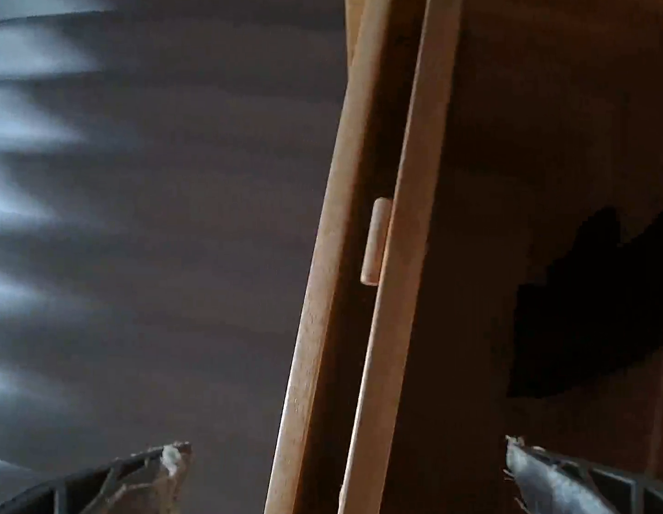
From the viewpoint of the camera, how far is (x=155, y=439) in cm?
98.1

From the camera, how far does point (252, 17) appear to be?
3.988ft

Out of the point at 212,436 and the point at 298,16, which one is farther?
the point at 298,16

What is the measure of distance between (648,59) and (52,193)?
1325 mm

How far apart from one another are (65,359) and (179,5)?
3.268 feet

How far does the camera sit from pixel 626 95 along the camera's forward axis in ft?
1.107

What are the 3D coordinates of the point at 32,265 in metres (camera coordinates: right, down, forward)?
(-0.789, 0.007, 1.148)

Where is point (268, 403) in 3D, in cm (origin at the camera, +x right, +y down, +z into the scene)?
(-14.5, 32.2, 97.8)

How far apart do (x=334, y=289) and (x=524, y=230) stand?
14.44 inches

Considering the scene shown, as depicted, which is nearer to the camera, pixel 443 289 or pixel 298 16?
pixel 443 289

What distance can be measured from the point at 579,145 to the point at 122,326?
103.2 centimetres

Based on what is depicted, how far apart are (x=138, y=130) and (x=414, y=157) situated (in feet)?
3.795

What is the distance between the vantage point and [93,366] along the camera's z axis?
1.053m

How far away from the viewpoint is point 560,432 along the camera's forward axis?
0.335 meters

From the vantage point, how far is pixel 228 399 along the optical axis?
99.3cm

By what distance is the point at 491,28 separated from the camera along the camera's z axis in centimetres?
31.6

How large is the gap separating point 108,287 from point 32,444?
0.435 metres

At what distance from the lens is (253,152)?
1125mm

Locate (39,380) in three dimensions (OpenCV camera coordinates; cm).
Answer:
(-73.6, 29.2, 105.5)

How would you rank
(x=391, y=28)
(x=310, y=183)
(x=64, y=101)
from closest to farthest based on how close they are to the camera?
(x=391, y=28) < (x=310, y=183) < (x=64, y=101)

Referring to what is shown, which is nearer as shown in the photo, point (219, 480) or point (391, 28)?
point (391, 28)

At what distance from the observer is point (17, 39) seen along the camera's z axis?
4.345ft

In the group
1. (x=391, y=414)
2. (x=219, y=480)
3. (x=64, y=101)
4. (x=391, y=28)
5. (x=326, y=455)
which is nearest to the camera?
(x=391, y=414)
